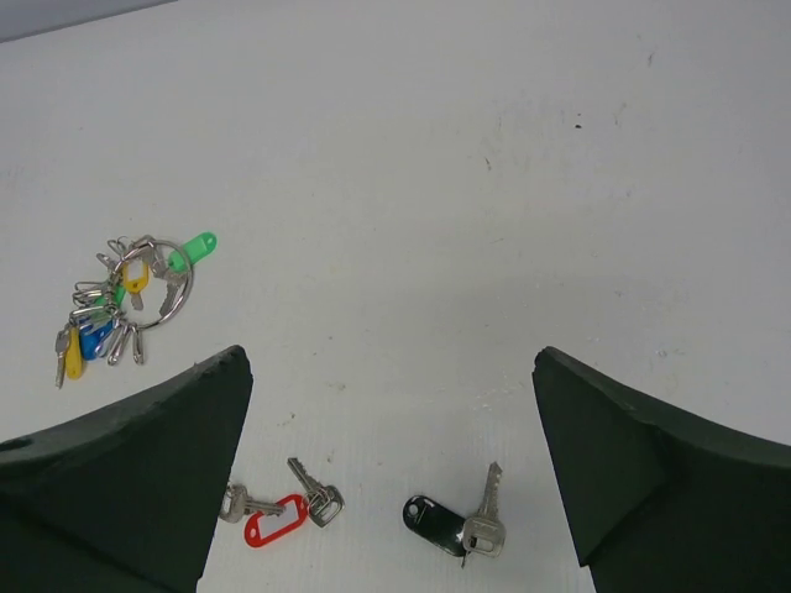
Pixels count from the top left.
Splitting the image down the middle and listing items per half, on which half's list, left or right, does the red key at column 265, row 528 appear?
Left.
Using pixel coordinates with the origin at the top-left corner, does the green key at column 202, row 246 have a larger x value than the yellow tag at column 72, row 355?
Yes.
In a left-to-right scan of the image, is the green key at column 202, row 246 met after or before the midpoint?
Before.
